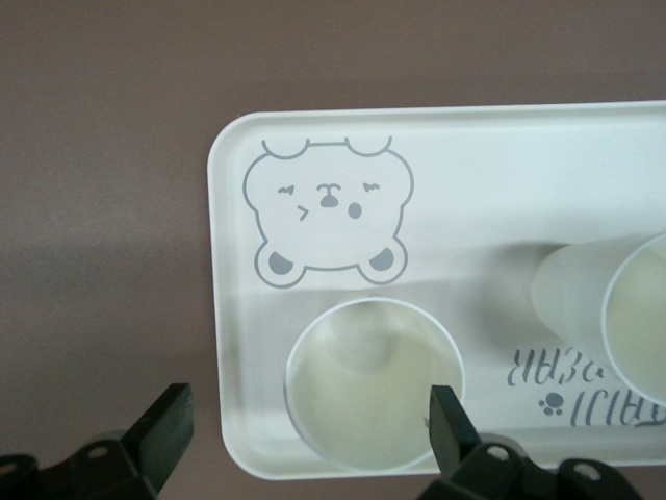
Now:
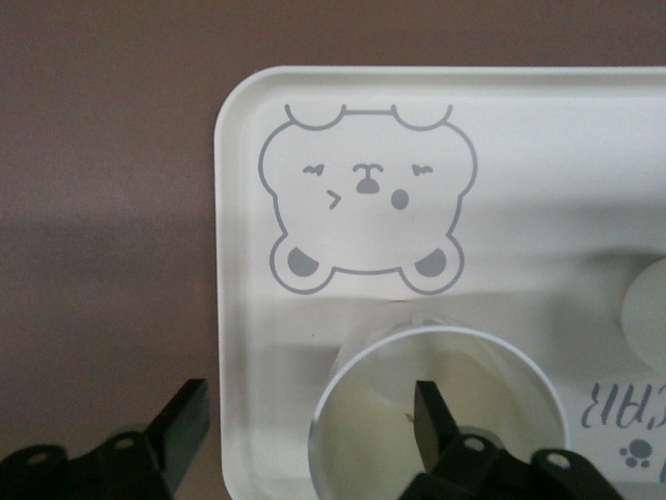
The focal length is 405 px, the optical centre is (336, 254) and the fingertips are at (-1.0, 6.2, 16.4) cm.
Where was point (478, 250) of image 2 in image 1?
[418, 247]
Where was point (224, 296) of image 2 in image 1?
[219, 293]
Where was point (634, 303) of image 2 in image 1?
[540, 284]
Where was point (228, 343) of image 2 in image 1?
[223, 329]
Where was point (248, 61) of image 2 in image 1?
[232, 108]
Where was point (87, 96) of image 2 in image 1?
[104, 139]
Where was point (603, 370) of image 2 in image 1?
[521, 338]
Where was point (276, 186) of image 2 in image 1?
[257, 204]
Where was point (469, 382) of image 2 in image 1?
[415, 353]
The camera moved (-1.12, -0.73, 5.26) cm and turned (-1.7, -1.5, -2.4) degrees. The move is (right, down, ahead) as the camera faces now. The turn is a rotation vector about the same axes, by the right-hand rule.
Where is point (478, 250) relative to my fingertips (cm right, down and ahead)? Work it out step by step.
Same point in image 1: (418, 247)
Lens distortion: small
With the camera's turn undone = (418, 247) rotated by (1.7, 1.5, 2.4) degrees = (430, 239)
Shift in x = 430 - 478 = -48 px
Pixels from centre = 430 - 336 = 94 px
Depth = (focal length · move right - pixels from centre · move ahead) / shift = (405 · (-1.12) - 94 · 5.26) / (-48) = (-453.6 - 494.44) / (-48) = -948.04 / (-48) = 19.8 cm
Right of the camera = (x - centre x) · depth / focal length = (478 - 336) · 19.8 / 405 = 6.9 cm
Down from the camera = (y - centre y) · depth / focal length = (250 - 254) · 19.8 / 405 = -0.2 cm
From the fingertips = (right, down, depth) - fingertips = (6.9, -0.2, 19.8) - (-1.0, 6.2, 16.4) = (7.9, -6.4, 3.4) cm
Would the fingertips close on that exact spot? no
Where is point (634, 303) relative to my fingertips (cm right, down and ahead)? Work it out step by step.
Same point in image 1: (540, 284)
Lens distortion: small
With the camera's turn undone = (540, 284) rotated by (1.7, 1.5, 2.4) degrees = (552, 281)
Shift in x = 552 - 634 = -82 px
Pixels from centre = 552 - 336 = 216 px
Depth = (focal length · move right - pixels from centre · move ahead) / shift = (405 · (-1.12) - 216 · 5.26) / (-82) = (-453.6 - 1136.16) / (-82) = -1589.76 / (-82) = 19.4 cm
Right of the camera ≈ 14.5 cm
Down from the camera ≈ 2.4 cm
From the fingertips = (right, down, depth) - fingertips = (14.5, 2.4, 19.4) - (-1.0, 6.2, 16.4) = (15.5, -3.8, 3.0) cm
Would the fingertips close on that exact spot? no
